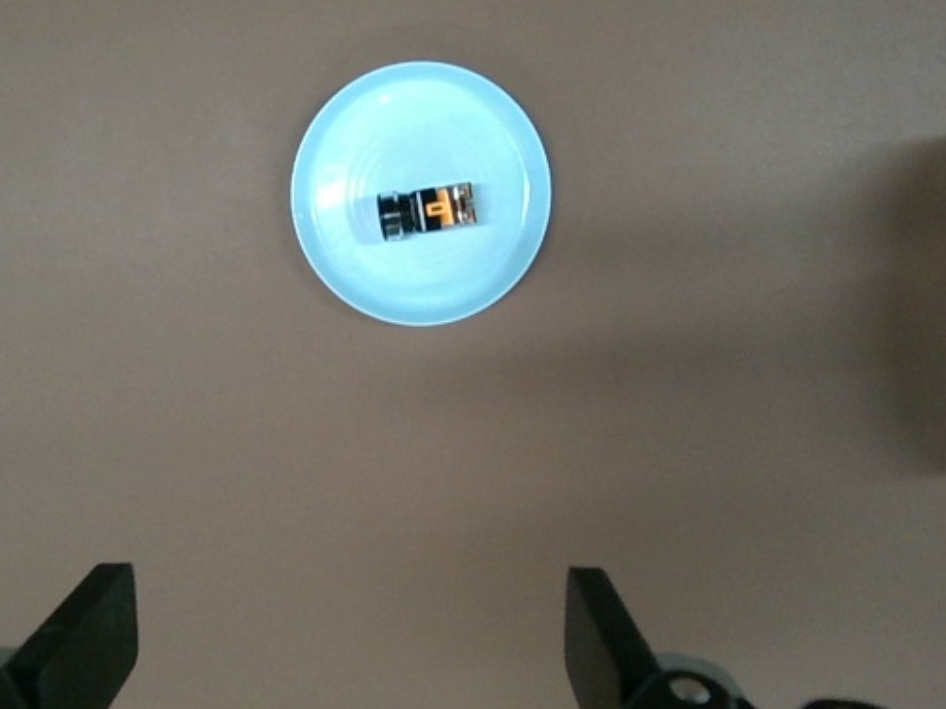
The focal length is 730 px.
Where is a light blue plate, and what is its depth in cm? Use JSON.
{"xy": [415, 125], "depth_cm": 52.4}
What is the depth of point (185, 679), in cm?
60.1
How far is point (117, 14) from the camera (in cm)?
52.3
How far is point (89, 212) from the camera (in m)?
0.55
